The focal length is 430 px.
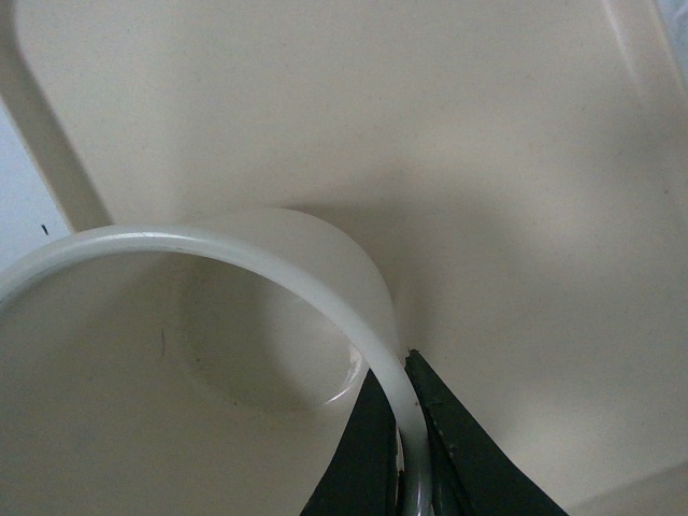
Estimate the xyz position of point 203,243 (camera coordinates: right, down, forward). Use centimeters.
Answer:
(-2.3, -0.3, 6.9)

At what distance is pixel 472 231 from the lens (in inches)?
6.46

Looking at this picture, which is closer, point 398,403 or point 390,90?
point 398,403

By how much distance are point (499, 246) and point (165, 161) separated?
0.133 m

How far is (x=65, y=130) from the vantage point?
16.2 centimetres

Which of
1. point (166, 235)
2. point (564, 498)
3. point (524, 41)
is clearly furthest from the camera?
point (564, 498)

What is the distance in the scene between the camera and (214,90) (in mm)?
161

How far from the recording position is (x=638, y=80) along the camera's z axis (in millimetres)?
157

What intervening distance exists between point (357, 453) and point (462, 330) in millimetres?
111

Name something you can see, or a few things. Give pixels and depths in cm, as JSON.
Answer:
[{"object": "plate", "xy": [517, 184], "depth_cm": 16.3}]

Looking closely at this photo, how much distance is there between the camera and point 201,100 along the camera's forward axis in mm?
161

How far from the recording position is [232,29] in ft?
0.518

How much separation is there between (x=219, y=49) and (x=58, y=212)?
89 mm

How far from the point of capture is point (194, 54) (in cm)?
15.9

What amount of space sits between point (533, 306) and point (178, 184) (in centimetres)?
14.6

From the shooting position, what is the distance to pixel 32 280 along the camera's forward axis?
0.073 metres

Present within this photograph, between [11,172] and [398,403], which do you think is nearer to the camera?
[398,403]

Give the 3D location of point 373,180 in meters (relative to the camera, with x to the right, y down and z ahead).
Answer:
(0.011, -0.031, 0.163)
